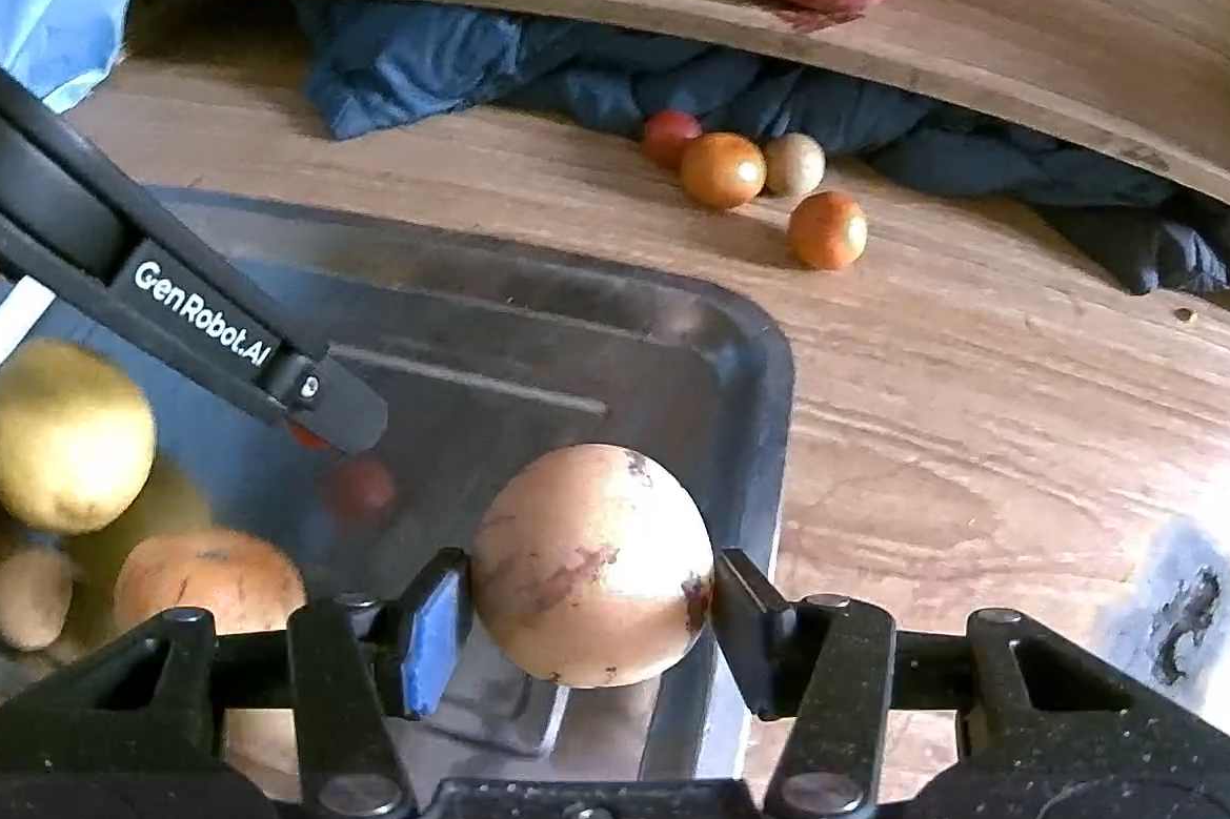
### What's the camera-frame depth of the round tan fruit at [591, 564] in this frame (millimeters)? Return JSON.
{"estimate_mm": 122}

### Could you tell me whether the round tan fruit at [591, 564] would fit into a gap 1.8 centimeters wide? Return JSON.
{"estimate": false}

